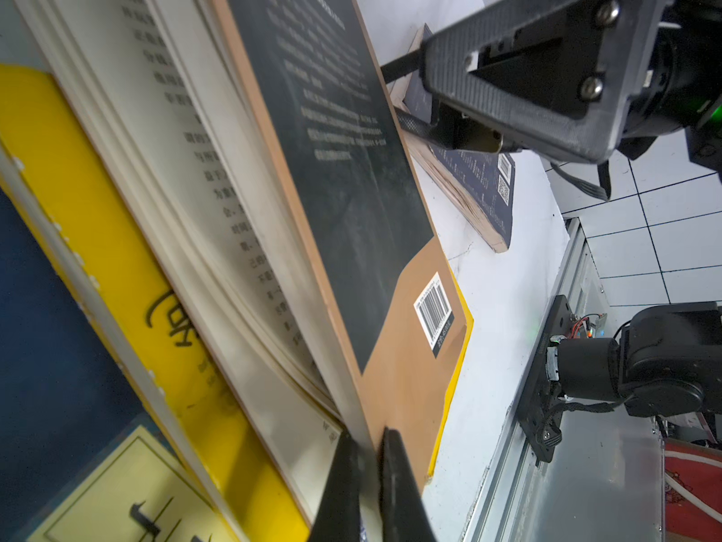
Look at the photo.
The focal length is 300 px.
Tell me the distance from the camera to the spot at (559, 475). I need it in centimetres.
34.0 cm

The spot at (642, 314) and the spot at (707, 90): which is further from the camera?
The spot at (642, 314)

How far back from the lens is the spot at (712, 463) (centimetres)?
65.7 cm

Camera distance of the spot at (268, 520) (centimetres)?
10.2 cm

